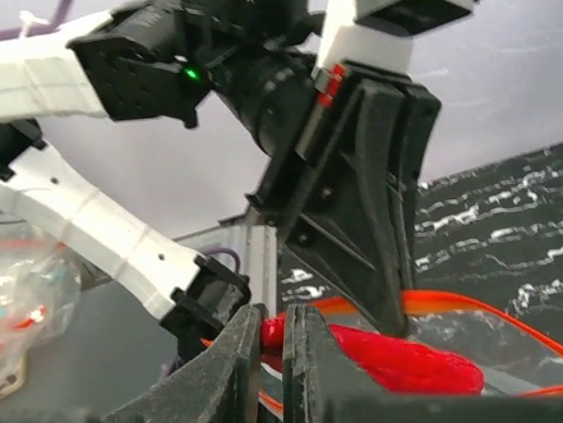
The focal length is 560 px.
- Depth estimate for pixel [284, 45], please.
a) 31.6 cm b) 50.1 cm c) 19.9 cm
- a)
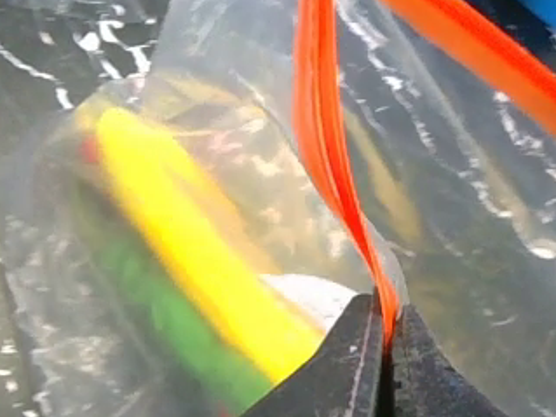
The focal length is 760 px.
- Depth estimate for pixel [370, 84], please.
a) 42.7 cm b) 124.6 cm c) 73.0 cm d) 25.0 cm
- a)
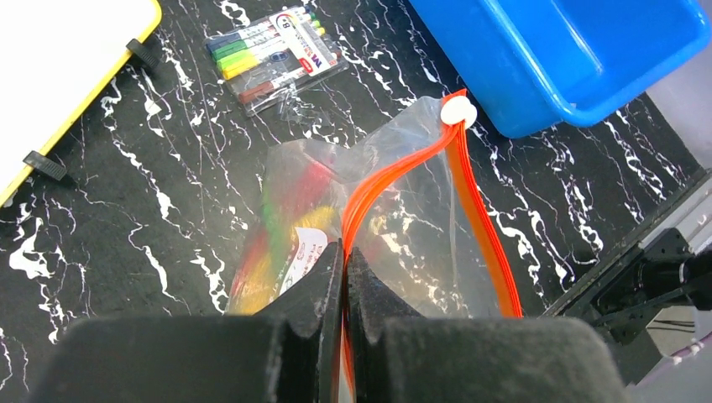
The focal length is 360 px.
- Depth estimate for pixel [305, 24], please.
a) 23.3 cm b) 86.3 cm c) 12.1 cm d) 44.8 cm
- d)
